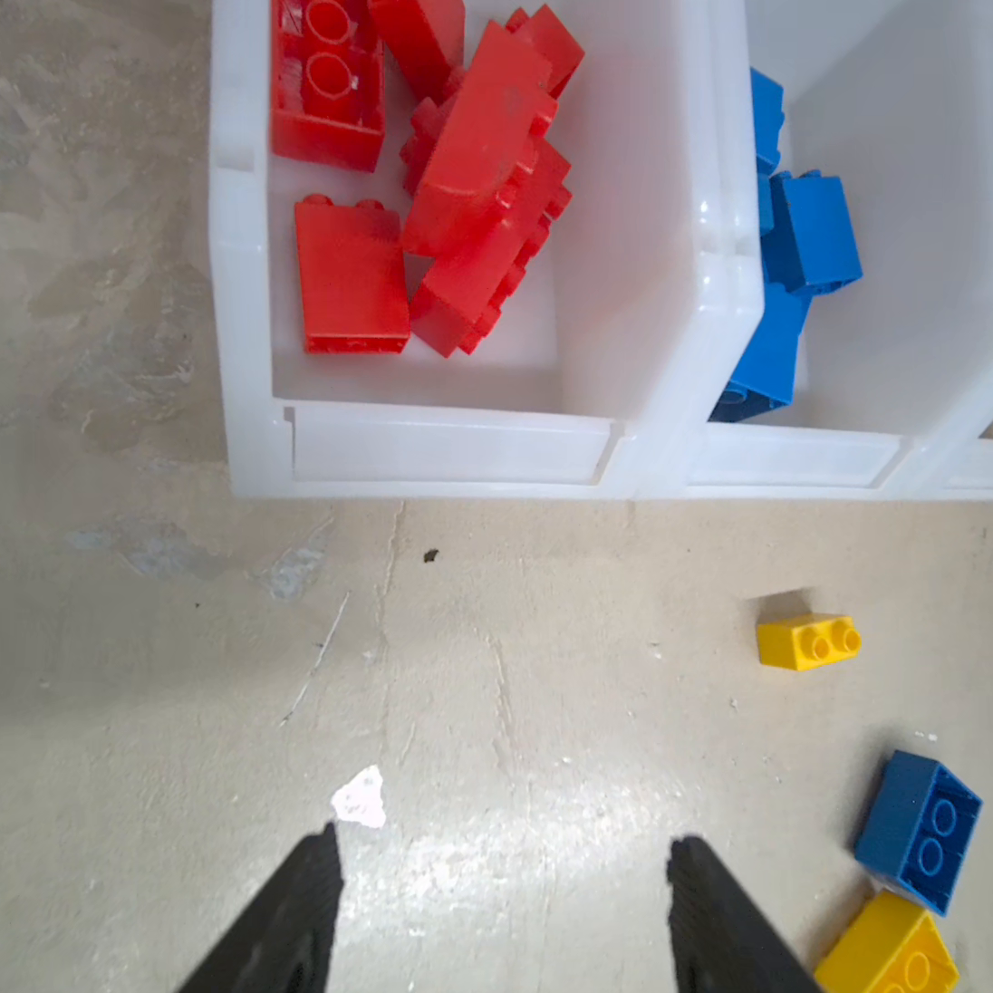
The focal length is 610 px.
Tell me: left or right, which way does the yellow lego at (891, 976) have to move in this photo to be in line with the gripper?
Answer:
Left.
If the gripper were moved 9.9 cm forward, would its fingertips pass beyond the yellow lego at (891, 976)?
Answer:
Yes.
